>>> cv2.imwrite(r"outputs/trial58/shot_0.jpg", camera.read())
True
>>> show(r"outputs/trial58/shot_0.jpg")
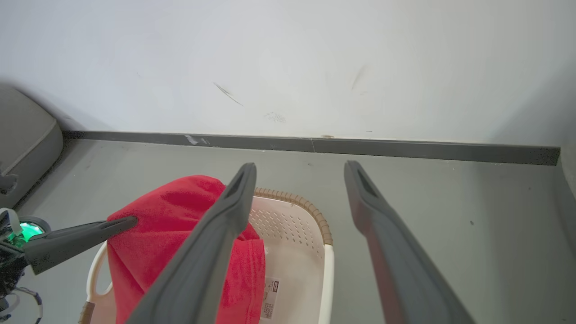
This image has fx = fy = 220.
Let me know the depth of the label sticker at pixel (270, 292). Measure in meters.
0.339 metres
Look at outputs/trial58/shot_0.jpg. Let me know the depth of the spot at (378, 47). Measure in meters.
0.277 metres
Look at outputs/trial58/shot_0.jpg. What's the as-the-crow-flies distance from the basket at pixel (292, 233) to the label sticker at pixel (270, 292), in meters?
0.099 metres
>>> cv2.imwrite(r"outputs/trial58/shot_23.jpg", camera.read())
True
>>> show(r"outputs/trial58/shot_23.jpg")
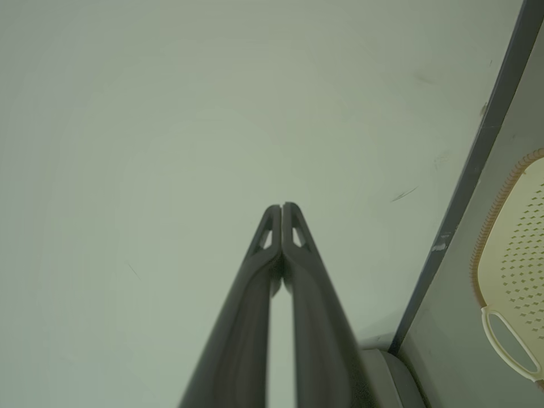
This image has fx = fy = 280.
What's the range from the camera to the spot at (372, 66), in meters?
0.423 metres
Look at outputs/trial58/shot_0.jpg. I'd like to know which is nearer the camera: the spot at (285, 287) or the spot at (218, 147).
The spot at (285, 287)
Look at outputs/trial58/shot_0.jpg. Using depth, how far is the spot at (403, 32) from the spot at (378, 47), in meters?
0.032 metres
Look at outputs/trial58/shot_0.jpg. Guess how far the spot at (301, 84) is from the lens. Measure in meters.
0.354 metres
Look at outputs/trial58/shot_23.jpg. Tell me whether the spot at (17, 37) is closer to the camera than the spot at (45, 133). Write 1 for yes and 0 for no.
1
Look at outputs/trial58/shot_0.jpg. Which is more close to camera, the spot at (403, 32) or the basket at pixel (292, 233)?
The spot at (403, 32)
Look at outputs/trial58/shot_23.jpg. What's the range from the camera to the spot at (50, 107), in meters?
0.370 metres
